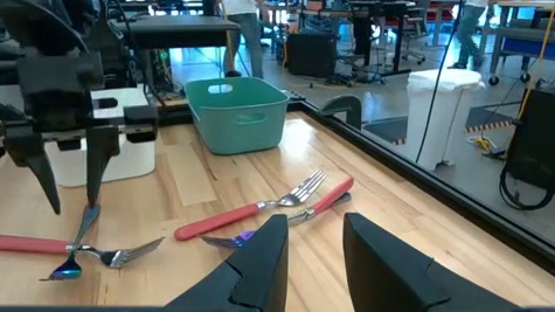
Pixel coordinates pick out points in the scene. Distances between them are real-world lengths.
<question>how far away is the spot at pixel (510, 201) from the spot at pixel (548, 90)
Roughly is fine.</question>
<answer>0.7 m</answer>
<question>Estimate the distance that separates the spot at pixel (330, 80) and the spot at pixel (490, 217). Roughly is fine.</question>
<answer>4.5 m</answer>
<question>Looking at this photo, would you say the spot at pixel (354, 12) is nearer to the camera than the spot at pixel (490, 217)?</question>
<answer>No</answer>
